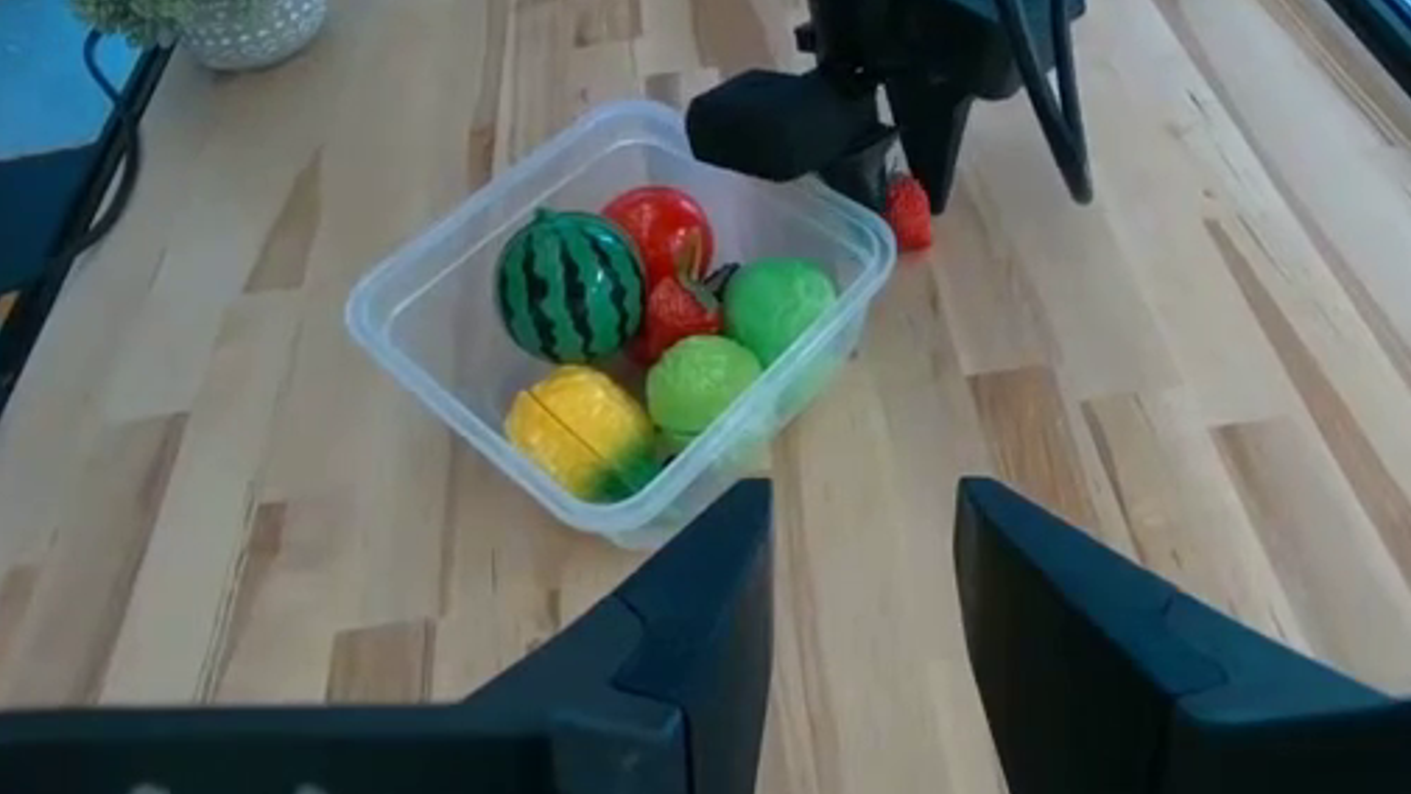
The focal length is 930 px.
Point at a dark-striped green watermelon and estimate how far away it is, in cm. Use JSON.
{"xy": [571, 269], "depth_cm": 36.9}
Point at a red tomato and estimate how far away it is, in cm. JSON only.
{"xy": [658, 216], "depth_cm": 39.4}
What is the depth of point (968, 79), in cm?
35.0
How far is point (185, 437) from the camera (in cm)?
42.0
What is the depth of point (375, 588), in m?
0.366
